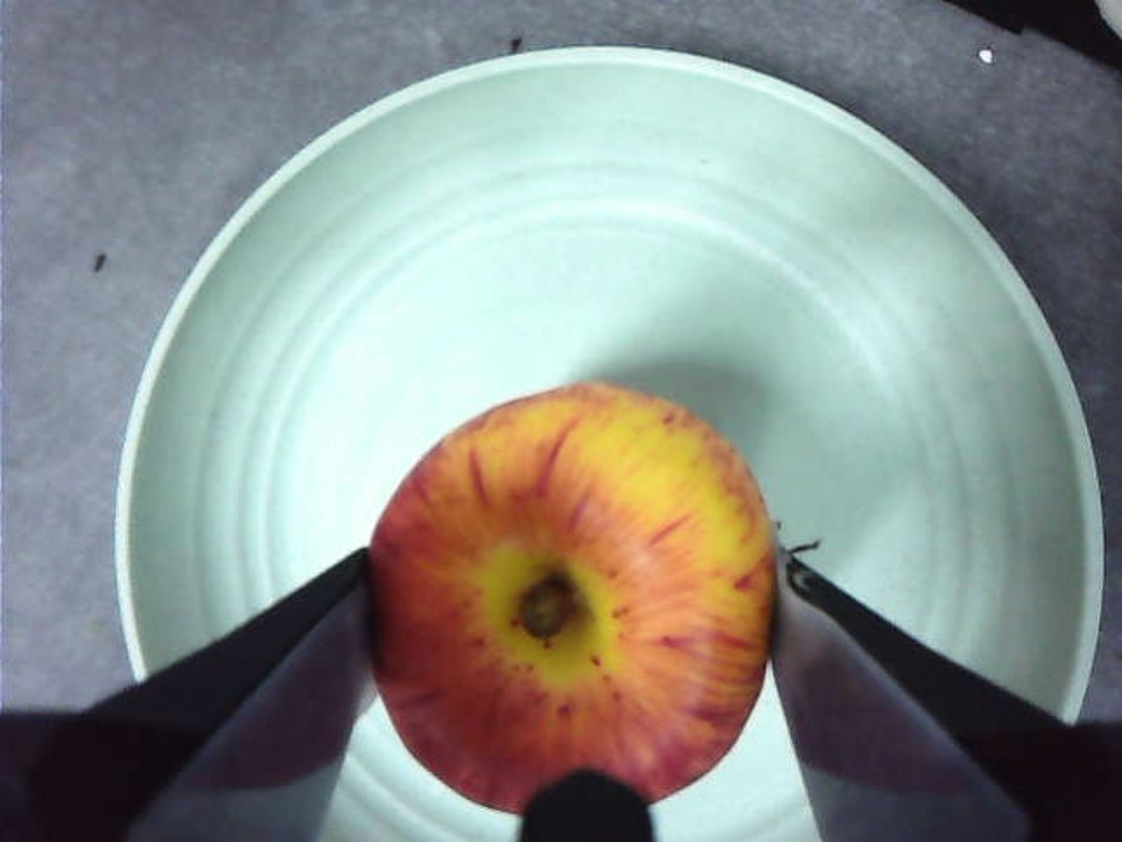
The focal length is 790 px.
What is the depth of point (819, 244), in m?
0.17
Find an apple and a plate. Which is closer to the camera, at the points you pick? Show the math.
Apple: pixel (574, 553), depth ≈ 11.3 cm
Plate: pixel (668, 223), depth ≈ 17.7 cm
Compare the depths: 11.3 < 17.7
Closer to the camera: apple
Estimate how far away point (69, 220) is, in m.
0.21
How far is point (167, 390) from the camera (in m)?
0.18
